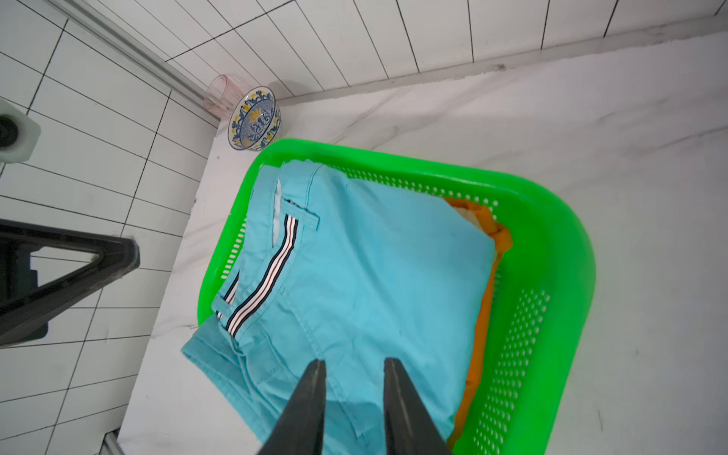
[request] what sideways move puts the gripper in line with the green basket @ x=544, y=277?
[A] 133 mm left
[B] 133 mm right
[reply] B
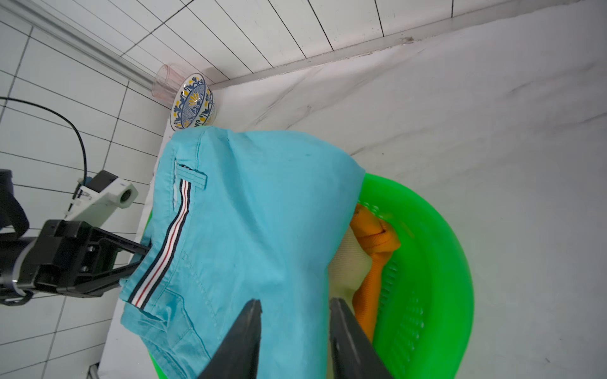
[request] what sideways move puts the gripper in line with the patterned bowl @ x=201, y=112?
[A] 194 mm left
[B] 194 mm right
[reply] A
